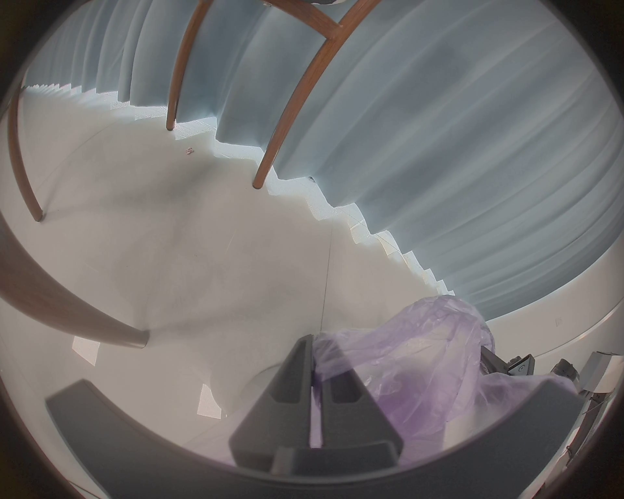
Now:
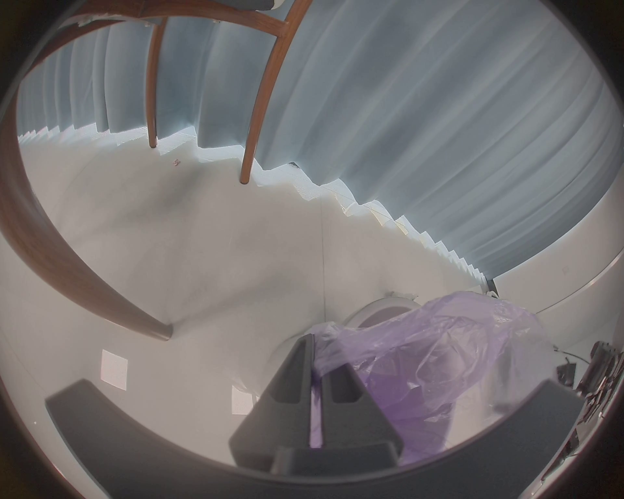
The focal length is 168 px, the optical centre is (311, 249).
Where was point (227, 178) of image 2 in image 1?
[239, 180]
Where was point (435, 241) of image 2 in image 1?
[437, 279]
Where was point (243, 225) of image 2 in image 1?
[247, 233]
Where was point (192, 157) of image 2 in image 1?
[207, 149]
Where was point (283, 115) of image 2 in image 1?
[312, 125]
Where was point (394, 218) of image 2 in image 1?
[402, 252]
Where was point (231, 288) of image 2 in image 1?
[221, 303]
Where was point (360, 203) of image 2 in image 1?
[372, 232]
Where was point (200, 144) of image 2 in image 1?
[218, 137]
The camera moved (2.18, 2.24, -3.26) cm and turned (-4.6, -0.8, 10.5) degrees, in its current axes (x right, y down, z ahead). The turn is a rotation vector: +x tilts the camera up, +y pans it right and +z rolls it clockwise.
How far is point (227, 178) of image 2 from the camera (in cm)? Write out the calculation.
Same point in image 1: (239, 180)
Lens distortion: too large to triangulate
Depth by eye ≈ 42.8 cm
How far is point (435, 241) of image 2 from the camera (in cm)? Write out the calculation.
Same point in image 1: (437, 279)
Lens distortion: too large to triangulate
Depth by eye ≈ 83.3 cm
